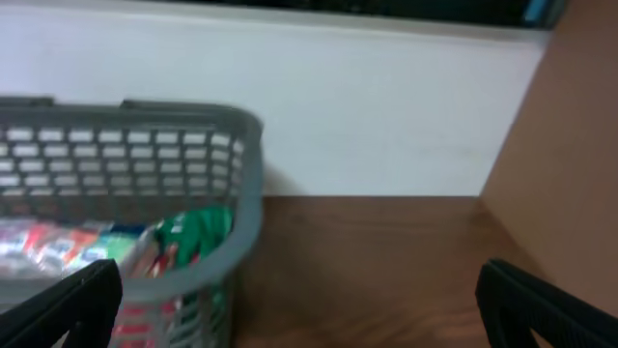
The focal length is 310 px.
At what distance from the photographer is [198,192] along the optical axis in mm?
471

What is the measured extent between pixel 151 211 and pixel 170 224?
7.7 centimetres

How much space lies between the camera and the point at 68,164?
1.446 feet

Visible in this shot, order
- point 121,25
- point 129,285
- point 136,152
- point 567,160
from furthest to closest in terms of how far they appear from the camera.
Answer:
point 567,160
point 121,25
point 136,152
point 129,285

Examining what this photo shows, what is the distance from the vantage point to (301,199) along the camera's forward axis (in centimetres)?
72.5

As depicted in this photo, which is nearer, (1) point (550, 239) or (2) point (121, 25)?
(2) point (121, 25)

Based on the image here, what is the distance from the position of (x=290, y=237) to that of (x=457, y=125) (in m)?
0.430

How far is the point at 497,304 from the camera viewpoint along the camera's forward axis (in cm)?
8.6

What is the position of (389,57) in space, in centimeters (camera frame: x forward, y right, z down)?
(58.7, 15.7, -21.6)

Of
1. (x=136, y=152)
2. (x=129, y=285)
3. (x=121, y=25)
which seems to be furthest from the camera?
(x=121, y=25)

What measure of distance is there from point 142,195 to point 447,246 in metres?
0.566

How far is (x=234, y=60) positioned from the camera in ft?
1.846

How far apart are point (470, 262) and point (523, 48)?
42.6 cm

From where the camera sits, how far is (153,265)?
38.2 cm

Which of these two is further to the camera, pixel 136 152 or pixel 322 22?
pixel 322 22

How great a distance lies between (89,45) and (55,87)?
0.349ft

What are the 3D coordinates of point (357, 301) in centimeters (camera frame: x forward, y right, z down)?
(50.8, 8.4, 20.9)

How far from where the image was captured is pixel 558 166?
57.2cm

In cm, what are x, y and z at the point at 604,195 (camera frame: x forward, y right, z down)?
(49.3, 47.4, 3.7)

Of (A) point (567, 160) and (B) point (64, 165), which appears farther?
(A) point (567, 160)

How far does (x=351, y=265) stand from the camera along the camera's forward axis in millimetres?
570

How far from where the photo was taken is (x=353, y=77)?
23.63 inches

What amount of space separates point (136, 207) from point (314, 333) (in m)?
0.324
